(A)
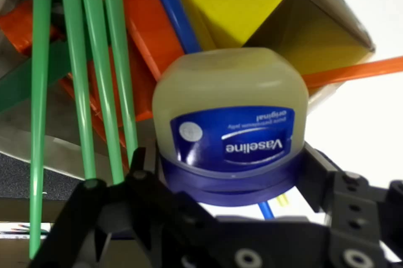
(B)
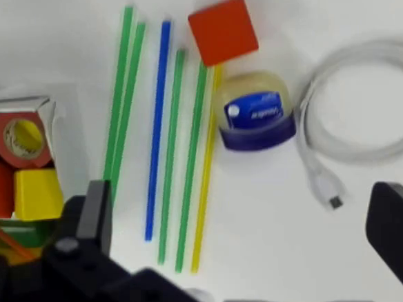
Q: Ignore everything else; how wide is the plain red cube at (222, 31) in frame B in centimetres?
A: 5.1 cm
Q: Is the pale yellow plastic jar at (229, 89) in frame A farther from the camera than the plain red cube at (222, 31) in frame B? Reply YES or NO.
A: NO
